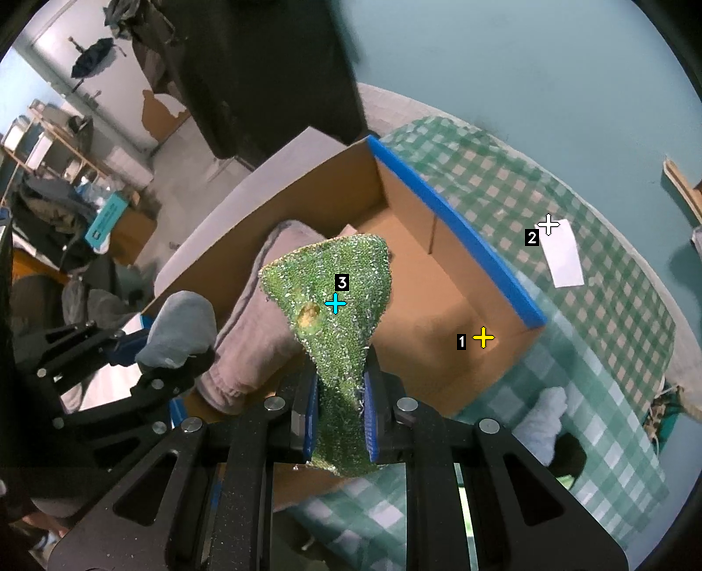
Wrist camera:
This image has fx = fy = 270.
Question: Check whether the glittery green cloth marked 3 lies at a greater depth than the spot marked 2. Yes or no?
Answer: no

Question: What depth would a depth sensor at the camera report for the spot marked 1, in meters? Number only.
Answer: 0.251

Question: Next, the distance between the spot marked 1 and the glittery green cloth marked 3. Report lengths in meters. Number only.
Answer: 0.218

